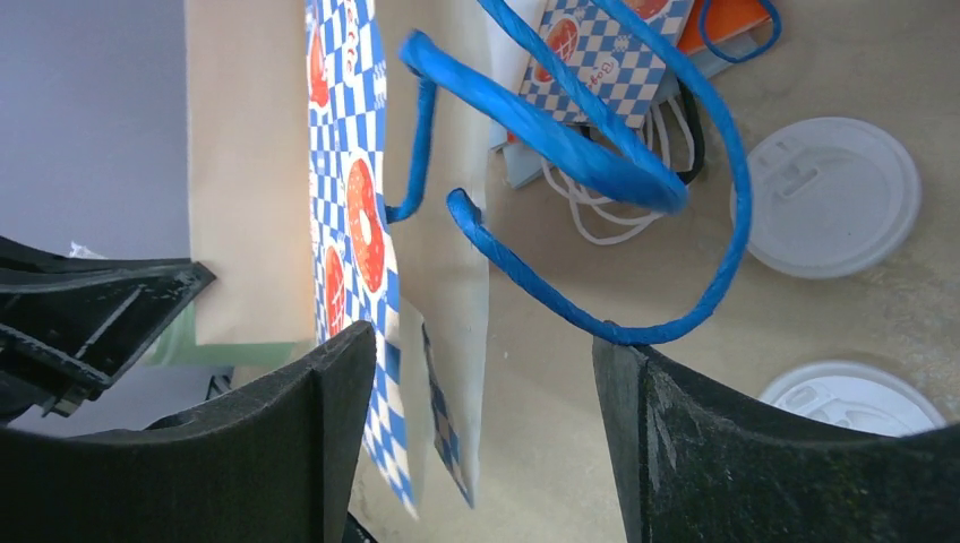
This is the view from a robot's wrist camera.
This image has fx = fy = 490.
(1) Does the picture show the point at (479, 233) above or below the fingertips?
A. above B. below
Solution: A. above
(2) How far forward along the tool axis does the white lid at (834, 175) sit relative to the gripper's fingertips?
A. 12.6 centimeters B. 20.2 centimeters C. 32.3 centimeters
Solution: A. 12.6 centimeters
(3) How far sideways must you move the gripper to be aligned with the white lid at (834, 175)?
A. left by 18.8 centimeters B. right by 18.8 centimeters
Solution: B. right by 18.8 centimeters
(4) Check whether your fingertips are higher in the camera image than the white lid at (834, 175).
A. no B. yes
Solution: A. no
